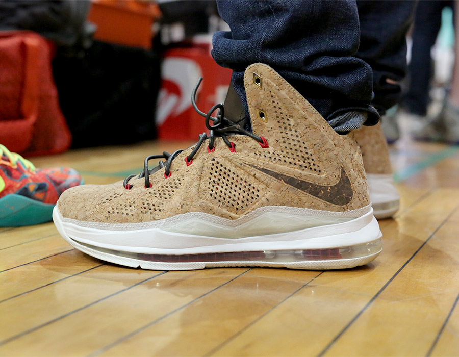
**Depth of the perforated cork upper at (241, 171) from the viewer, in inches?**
about 24.4 inches

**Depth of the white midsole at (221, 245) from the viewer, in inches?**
about 24.7 inches

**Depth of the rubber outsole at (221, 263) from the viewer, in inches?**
about 24.7 inches

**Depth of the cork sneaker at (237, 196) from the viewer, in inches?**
about 24.5 inches

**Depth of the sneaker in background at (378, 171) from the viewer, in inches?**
about 30.8 inches

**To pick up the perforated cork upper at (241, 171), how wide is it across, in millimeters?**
about 128 millimeters

